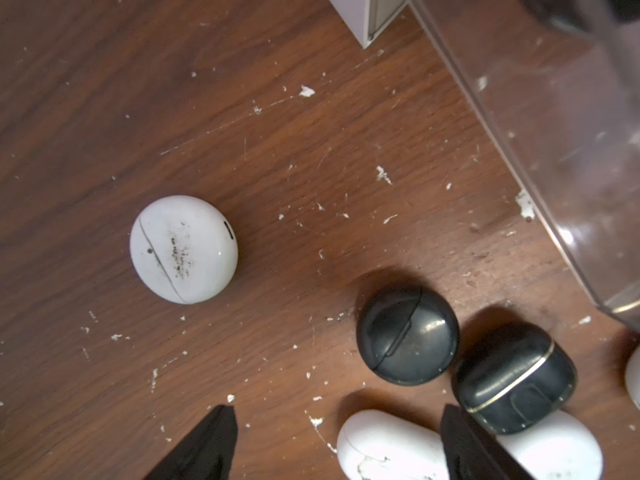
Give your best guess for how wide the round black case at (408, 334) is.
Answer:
48 mm
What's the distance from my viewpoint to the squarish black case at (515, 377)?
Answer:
130 mm
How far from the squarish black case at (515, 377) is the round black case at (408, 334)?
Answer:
54 mm
